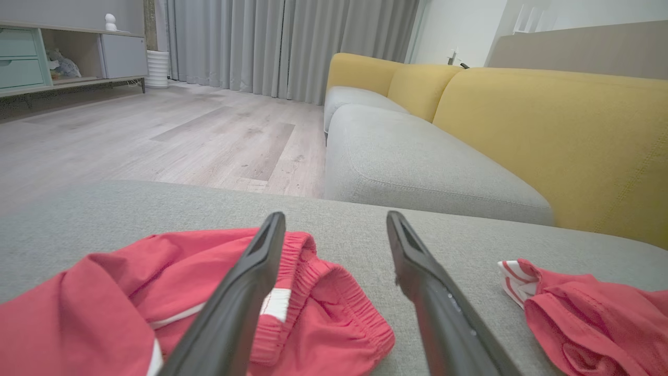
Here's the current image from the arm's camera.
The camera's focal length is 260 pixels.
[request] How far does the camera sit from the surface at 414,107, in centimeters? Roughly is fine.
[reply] Around 176 cm.
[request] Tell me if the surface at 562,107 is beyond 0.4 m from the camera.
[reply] yes
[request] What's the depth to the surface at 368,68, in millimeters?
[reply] The camera is 2546 mm from the surface at 368,68.
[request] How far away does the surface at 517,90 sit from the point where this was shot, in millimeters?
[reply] It's 889 mm away.
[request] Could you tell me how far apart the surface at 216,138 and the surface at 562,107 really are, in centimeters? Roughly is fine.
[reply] Estimated: 166 cm.
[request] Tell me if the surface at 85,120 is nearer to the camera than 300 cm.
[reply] yes
